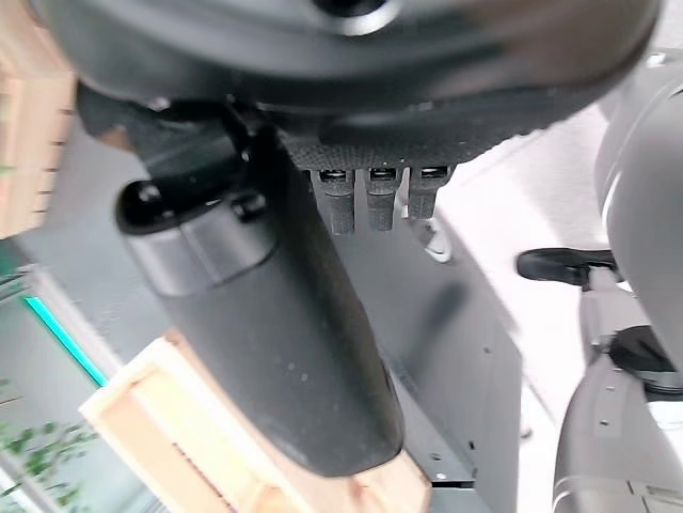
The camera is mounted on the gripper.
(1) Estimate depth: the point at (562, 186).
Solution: 56.5cm
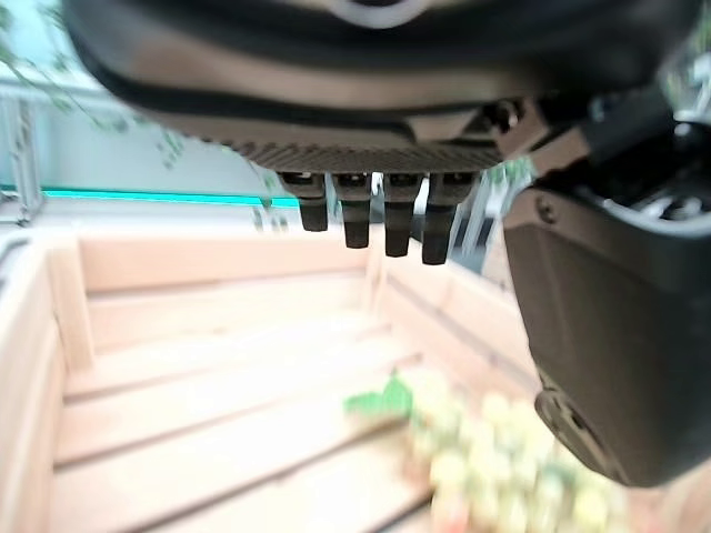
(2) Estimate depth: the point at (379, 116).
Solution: 5.6cm
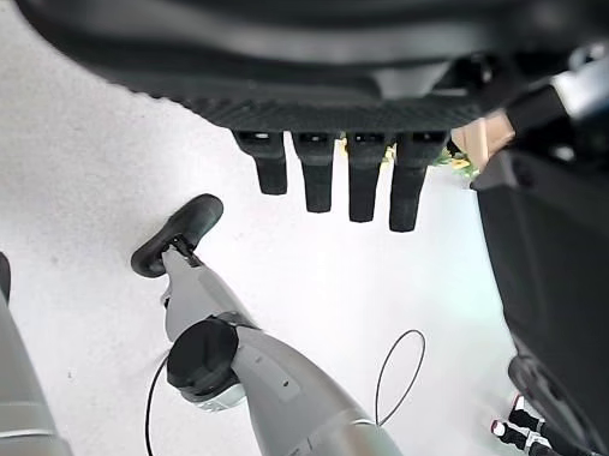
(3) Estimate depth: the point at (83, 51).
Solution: 5.8cm
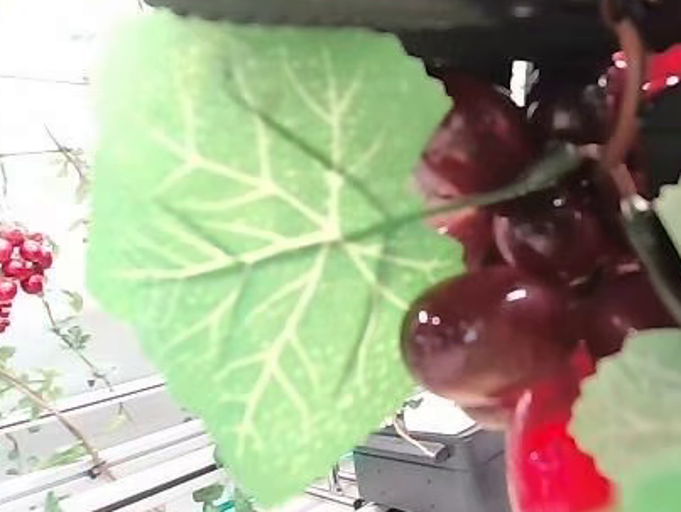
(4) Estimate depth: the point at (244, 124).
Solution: 8.0cm
